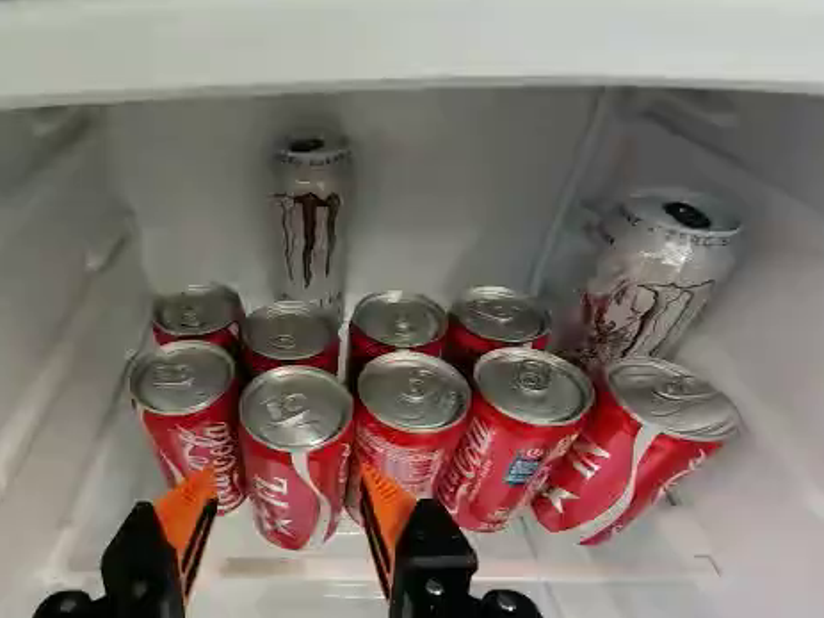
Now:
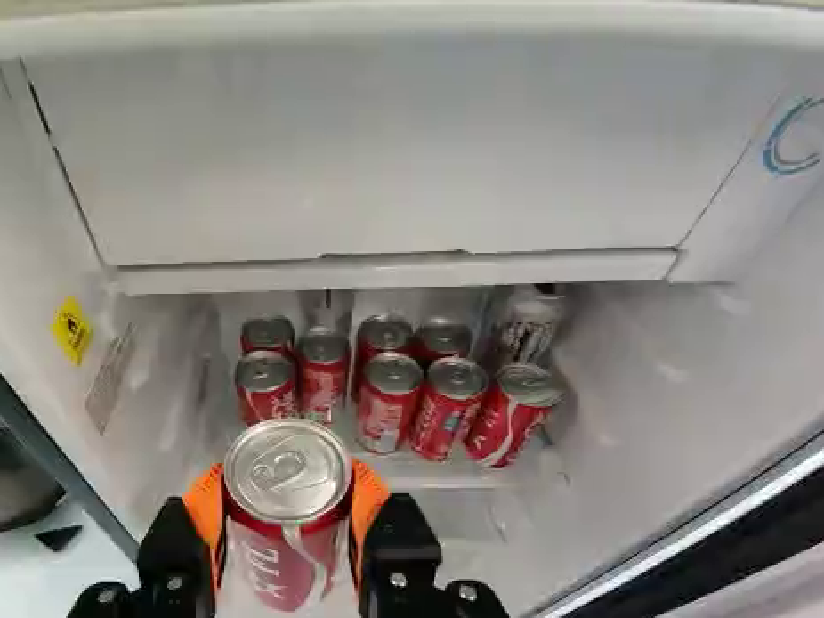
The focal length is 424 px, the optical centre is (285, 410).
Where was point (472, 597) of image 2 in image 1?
on the gripper
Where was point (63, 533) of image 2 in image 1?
out of view
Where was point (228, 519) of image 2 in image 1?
moved
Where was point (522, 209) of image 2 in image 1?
out of view
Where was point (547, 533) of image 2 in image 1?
out of view
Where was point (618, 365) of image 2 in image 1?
out of view
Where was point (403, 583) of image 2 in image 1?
on the gripper
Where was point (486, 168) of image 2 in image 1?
out of view
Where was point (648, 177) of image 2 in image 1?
out of view
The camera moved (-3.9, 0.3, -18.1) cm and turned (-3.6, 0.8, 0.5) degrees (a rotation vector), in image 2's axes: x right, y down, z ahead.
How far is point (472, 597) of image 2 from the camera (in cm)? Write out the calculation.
Same point in image 1: it moves with the camera, so can't triangulate
Depth ≈ 12.0 cm
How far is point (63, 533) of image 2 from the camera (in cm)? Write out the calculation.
Same point in image 1: out of view, so can't triangulate
Depth ≈ 80.6 cm
